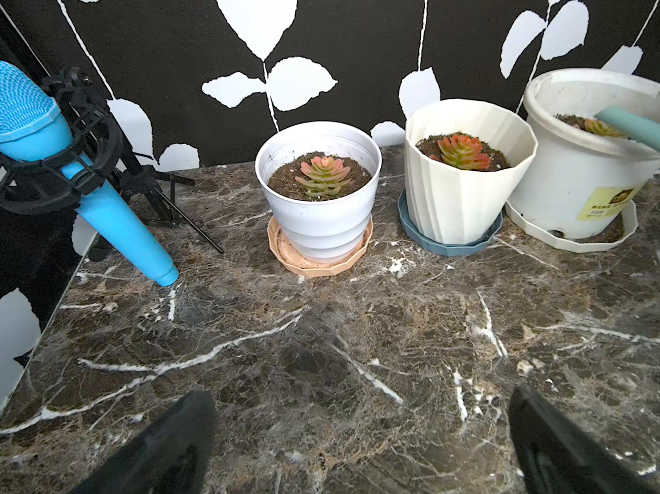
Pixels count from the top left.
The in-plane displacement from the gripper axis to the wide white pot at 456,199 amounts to 98 mm right and 25 mm down.
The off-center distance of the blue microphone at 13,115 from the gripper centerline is 231 mm left.
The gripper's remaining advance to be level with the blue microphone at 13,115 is 150 mm.
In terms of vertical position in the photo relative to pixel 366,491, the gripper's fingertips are further up.
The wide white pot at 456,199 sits 310 mm from the camera.
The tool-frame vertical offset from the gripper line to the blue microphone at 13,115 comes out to 62 mm up.
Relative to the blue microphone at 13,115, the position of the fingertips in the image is lower.
